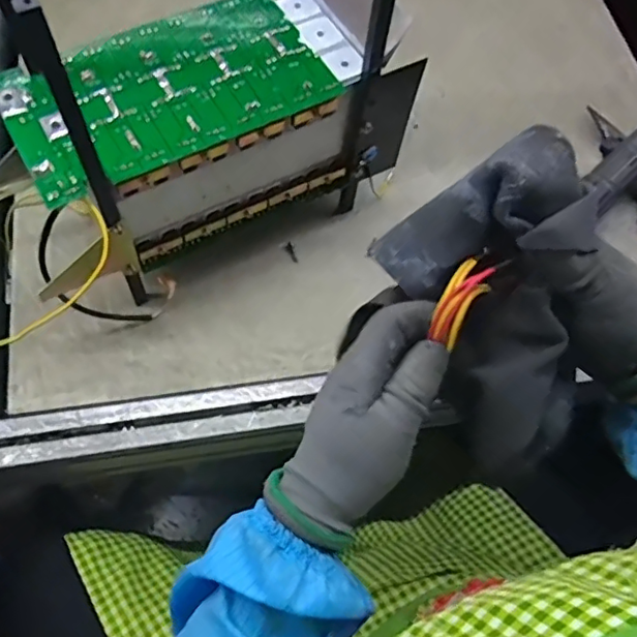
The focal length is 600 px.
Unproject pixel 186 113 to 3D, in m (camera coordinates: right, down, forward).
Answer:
(-0.094, -0.144, 0.423)

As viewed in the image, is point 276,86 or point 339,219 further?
point 339,219

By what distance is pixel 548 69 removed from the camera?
737 millimetres

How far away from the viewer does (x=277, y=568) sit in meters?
0.305

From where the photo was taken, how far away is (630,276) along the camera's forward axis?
0.342m

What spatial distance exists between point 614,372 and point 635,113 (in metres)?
0.427

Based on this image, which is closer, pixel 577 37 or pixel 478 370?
pixel 478 370

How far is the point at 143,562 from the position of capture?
0.538 meters

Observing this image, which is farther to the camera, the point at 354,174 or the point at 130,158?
the point at 354,174

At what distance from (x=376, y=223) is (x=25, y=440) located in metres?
0.374

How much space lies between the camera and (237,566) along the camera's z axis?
307 mm

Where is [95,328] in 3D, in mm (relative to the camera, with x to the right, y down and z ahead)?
(-198, 10, 518)

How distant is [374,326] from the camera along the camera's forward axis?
0.347m

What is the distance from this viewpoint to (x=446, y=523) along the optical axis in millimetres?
628

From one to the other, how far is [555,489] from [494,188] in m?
0.492

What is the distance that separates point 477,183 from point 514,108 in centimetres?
43.0

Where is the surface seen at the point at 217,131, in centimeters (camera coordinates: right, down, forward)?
(-7.1, -12.9, 41.7)

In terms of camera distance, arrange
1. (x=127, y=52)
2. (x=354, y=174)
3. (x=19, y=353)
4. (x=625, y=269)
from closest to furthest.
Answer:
1. (x=625, y=269)
2. (x=127, y=52)
3. (x=19, y=353)
4. (x=354, y=174)

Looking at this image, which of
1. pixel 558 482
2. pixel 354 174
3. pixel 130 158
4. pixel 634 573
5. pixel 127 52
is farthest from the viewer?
pixel 558 482

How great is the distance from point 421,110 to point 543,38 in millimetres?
221

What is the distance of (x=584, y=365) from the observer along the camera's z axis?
1.224 feet

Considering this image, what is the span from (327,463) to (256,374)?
203 millimetres

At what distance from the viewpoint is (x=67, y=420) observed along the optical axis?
0.480m
